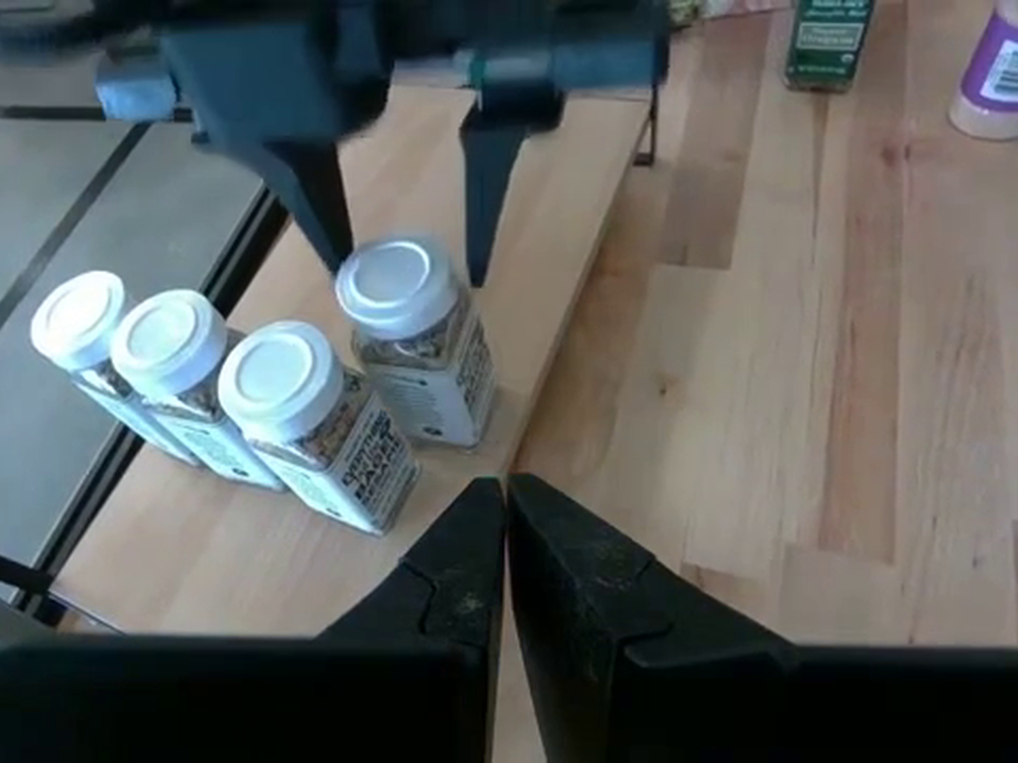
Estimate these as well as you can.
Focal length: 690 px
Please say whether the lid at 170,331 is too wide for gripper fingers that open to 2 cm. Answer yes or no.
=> yes
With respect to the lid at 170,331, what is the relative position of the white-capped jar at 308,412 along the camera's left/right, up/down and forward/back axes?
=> 6.0 cm to the right, 3.1 cm down, 3.0 cm back
